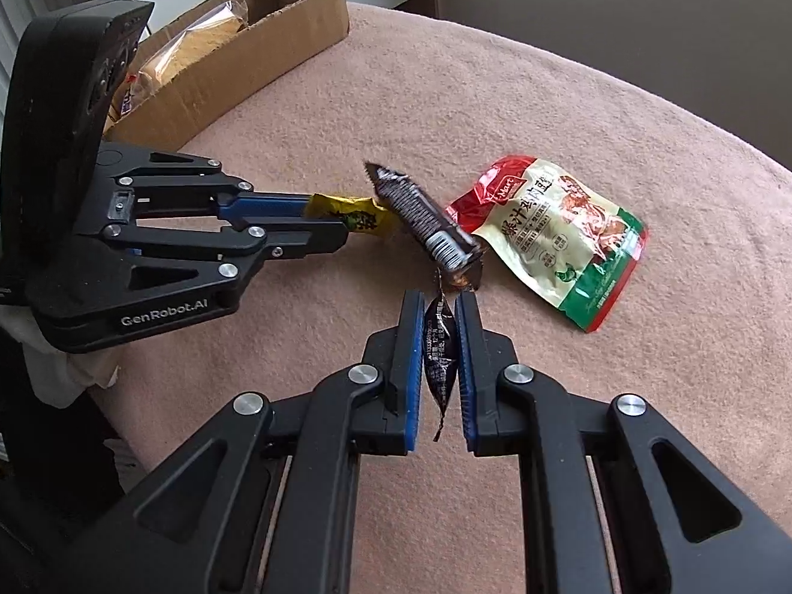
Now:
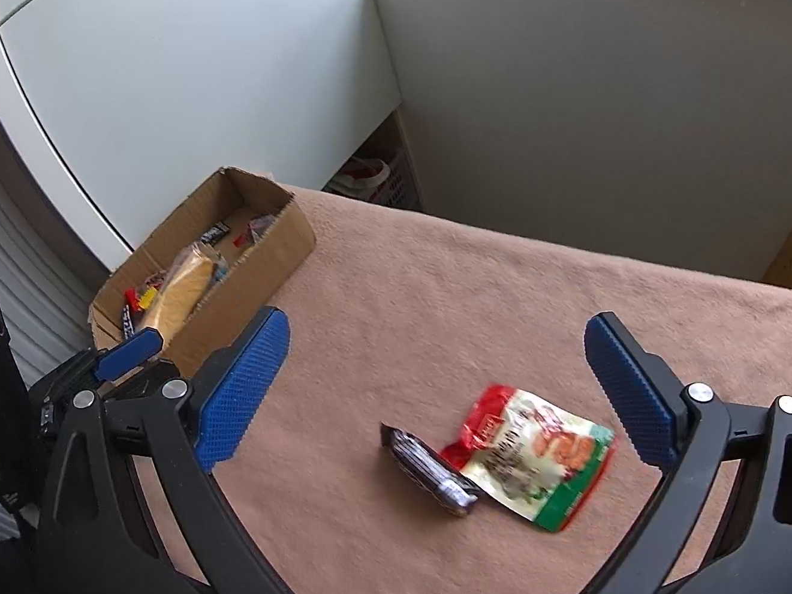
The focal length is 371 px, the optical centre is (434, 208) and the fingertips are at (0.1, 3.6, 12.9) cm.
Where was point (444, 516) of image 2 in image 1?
[438, 288]
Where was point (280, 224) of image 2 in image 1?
out of view
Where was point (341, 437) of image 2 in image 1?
[334, 185]
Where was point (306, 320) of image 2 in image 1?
[322, 85]
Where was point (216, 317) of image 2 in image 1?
[228, 69]
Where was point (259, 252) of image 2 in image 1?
[294, 13]
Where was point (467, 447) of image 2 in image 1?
[481, 203]
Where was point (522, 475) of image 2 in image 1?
[547, 242]
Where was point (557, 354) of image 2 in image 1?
[587, 142]
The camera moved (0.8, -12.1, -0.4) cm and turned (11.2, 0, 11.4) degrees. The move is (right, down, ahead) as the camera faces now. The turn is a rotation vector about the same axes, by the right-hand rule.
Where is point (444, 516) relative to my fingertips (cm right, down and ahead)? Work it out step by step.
In image 1: (438, 288)
Lens distortion: too large to triangulate
Depth ≈ 17.0 cm
Right of the camera ≈ 0.7 cm
Down from the camera ≈ 19.1 cm
Offset = (right, down, depth) − fingertips = (0.7, 19.1, 17.0) − (0.1, 3.6, 12.9) = (0.6, 15.5, 4.1) cm
Between the fingers? no
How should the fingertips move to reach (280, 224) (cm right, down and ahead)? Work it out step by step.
In image 1: out of view, so can't triangulate
Depth ≈ 30.7 cm
Right of the camera ≈ -13.5 cm
Down from the camera ≈ 1.4 cm
Offset = (right, down, depth) − fingertips = (-13.5, 1.4, 30.7) − (0.1, 3.6, 12.9) = (-13.6, -2.2, 17.8) cm
Between the fingers? no
